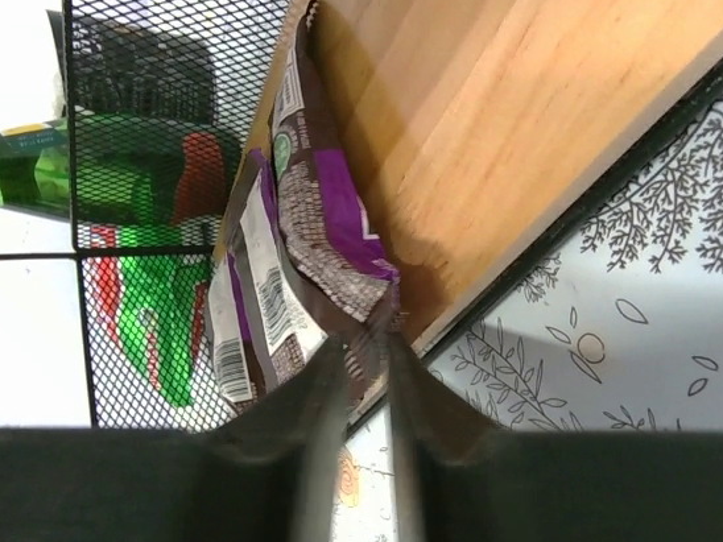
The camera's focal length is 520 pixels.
Please report the distance between the lens and the purple wrapper near (337, 211).
16 cm.
Is it the case that the point at (504, 420) is closer to the camera than the point at (345, 15)? Write 1 for yes and 0 for no.
1
Let me know how far beyond the point at (574, 132) the point at (62, 180) sits along the viewing direction.
18 cm.
Which is nearer in depth, the point at (315, 422) or the point at (197, 400)?
The point at (315, 422).
How far into the scene is the point at (467, 475), counting from the camera?
4 cm.
how far away is the point at (345, 15) from the purple wrapper near (337, 211)
7 cm.
